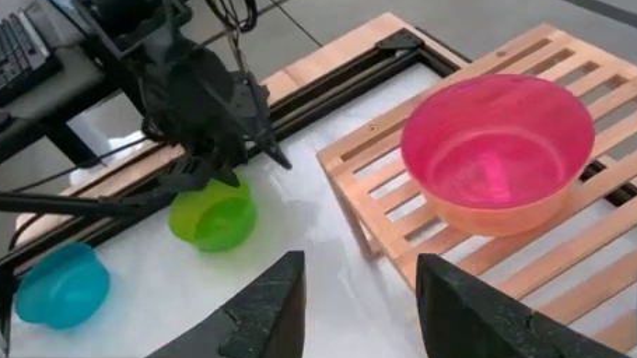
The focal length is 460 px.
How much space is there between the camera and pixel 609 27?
1893 mm

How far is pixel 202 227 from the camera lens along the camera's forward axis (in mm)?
621

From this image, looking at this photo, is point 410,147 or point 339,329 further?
point 339,329

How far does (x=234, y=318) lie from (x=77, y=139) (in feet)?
6.891

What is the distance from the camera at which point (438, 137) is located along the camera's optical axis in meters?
0.338

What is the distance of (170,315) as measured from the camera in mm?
585

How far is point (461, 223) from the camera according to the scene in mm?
305

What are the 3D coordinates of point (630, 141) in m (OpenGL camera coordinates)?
(0.232, 0.028, -0.334)

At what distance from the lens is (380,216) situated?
13.83 inches

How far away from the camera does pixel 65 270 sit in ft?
2.136

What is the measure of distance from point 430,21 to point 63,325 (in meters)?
2.189

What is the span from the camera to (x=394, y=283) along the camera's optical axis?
0.509 metres

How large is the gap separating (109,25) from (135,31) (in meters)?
0.022

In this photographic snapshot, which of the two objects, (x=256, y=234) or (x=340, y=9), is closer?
(x=256, y=234)

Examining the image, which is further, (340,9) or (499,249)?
(340,9)

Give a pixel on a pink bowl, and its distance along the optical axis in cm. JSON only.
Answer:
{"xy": [497, 150], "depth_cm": 32.7}

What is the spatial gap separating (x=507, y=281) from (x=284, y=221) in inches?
14.60

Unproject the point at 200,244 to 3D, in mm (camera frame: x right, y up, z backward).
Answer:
(-156, -87, -603)
